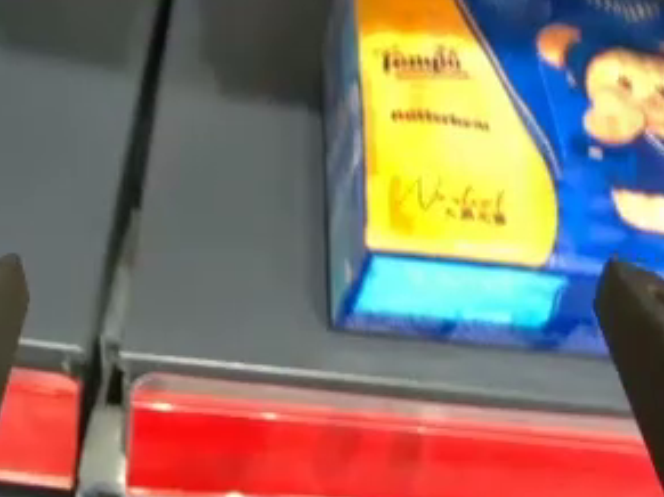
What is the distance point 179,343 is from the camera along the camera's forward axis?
0.765 ft

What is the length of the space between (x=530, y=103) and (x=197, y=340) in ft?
0.446

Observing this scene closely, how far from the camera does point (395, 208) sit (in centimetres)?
22.3

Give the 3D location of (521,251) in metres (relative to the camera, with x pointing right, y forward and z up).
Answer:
(0.054, 0.224, -0.001)

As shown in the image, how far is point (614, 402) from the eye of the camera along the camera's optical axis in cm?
26.2

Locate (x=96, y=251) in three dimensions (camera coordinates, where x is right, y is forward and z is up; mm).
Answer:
(-80, 244, -1)

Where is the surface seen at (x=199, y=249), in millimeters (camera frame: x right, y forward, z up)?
(-47, 256, 0)

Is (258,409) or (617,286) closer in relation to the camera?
(617,286)

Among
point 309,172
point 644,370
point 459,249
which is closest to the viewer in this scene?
point 644,370

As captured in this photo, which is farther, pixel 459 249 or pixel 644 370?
pixel 459 249

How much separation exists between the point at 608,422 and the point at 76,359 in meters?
0.178

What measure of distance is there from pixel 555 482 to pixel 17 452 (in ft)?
0.595

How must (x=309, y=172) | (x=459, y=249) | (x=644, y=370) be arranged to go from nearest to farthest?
(x=644, y=370) < (x=459, y=249) < (x=309, y=172)

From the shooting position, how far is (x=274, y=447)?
236mm

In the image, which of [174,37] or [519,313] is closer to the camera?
[519,313]

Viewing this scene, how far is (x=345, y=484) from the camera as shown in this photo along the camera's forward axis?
24.7 centimetres

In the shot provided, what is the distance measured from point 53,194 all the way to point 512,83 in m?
0.163

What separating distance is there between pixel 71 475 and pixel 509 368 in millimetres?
152

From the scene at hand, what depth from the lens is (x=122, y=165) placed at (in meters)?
0.269

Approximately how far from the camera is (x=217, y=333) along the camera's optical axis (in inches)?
9.39

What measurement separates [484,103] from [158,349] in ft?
0.438

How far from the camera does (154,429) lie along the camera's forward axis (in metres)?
0.227

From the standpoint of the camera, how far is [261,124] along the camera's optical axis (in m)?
0.300
